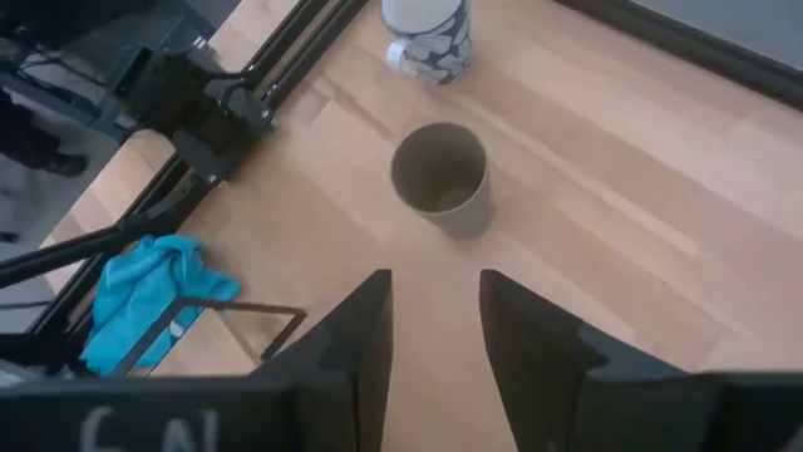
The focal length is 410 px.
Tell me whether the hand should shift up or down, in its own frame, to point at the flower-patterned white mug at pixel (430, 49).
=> up
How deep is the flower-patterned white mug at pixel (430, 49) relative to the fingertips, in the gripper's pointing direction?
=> 13.5 inches
